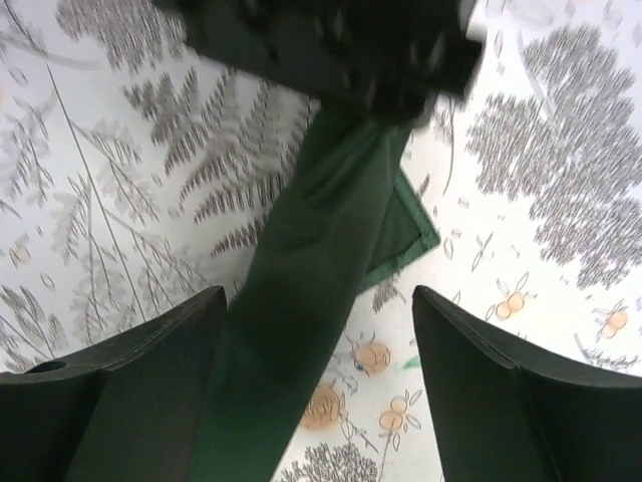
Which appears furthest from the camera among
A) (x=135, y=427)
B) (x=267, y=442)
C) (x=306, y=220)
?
(x=267, y=442)

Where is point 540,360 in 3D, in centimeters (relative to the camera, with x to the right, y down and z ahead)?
(4.4, 2.3, 7.9)

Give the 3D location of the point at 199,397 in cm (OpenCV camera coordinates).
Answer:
(-3.7, 4.6, 12.0)

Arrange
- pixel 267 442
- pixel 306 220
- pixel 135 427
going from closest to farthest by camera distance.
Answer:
1. pixel 135 427
2. pixel 306 220
3. pixel 267 442

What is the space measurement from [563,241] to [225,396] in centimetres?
18.4

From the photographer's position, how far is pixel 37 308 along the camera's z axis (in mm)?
187

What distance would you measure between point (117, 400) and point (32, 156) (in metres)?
0.154

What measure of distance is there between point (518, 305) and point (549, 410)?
161 mm

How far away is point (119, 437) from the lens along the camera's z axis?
0.074 meters

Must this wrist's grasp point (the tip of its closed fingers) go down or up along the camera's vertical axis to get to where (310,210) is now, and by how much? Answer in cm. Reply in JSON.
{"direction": "up", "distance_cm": 3.3}

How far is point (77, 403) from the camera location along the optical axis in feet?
0.200

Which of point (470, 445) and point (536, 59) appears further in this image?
point (536, 59)

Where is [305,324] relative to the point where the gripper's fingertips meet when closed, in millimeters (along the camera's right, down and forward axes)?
(-5, 15, 19)

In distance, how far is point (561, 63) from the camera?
0.612ft

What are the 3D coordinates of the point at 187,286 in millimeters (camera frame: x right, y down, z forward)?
(-65, 20, 191)

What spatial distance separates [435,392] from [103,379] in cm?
9.2

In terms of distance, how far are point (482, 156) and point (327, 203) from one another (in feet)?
0.285

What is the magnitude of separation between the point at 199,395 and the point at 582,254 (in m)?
0.197

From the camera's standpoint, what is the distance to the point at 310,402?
0.677 feet

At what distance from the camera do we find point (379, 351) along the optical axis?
0.204 meters

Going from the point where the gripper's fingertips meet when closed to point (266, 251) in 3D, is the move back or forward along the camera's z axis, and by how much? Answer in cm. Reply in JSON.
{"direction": "forward", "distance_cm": 2.2}

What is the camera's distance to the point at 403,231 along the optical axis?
0.636 ft

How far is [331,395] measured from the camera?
206mm

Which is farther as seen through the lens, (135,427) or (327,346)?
(327,346)

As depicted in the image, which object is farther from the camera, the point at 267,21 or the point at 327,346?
the point at 327,346

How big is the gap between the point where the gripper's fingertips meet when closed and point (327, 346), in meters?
0.036

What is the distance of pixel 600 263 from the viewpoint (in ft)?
0.675
